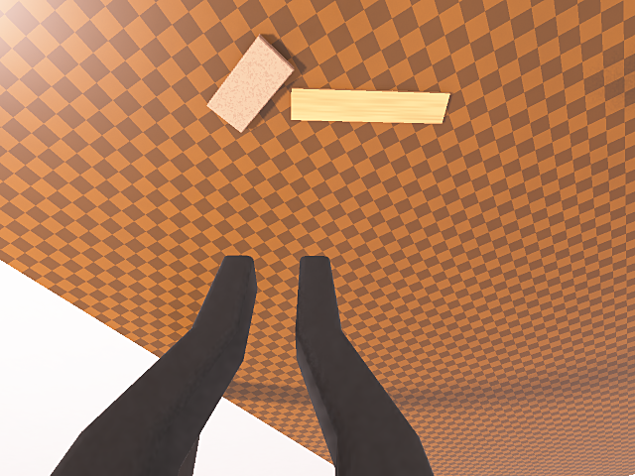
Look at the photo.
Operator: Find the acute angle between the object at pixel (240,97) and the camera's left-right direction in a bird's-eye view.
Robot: 46°.
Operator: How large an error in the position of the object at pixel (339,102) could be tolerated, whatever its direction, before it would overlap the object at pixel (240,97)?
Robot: 0.8 centimetres.
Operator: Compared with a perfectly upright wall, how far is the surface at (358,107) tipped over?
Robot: 90°.
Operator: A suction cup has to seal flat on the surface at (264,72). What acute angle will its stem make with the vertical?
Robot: 0°.
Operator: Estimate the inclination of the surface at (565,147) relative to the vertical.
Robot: 90°.
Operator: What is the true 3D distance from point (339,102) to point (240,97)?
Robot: 7.6 centimetres.
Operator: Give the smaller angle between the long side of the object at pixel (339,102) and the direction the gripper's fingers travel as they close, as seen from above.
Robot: 3°.
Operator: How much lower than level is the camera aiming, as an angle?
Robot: 51°.
